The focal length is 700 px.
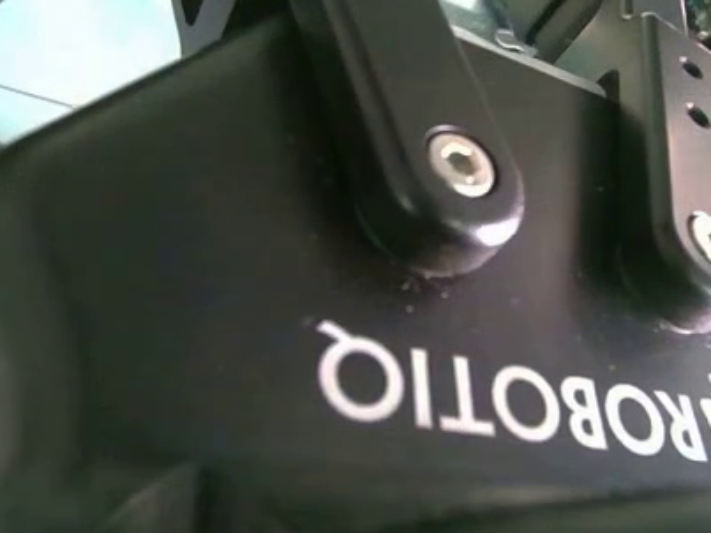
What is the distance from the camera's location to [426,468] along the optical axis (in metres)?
0.063

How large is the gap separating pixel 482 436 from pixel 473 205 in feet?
0.074

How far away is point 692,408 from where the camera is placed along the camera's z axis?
0.079 meters

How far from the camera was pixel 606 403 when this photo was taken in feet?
0.245

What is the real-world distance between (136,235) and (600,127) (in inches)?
2.69

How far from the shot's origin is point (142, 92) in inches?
2.91

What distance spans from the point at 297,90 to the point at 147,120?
18 mm

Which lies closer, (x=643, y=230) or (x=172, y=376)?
(x=172, y=376)

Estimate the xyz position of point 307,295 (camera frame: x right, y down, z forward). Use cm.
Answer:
(-0.4, 0.3, 6.8)

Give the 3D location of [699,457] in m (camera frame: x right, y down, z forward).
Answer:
(0.038, 0.021, 0.076)

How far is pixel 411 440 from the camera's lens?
64mm

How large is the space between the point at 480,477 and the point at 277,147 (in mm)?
39

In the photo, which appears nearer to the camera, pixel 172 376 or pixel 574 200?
pixel 172 376

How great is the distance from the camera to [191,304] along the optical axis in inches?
2.50

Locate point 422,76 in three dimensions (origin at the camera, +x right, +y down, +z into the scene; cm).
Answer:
(0.8, -2.2, 7.8)

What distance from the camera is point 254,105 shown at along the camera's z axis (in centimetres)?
7.8

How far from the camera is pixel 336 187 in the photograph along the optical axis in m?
0.076

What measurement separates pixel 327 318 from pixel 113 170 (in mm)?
24

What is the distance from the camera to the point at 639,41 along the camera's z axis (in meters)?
0.108

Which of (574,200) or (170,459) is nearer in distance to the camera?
(170,459)

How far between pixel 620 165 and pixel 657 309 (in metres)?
0.024
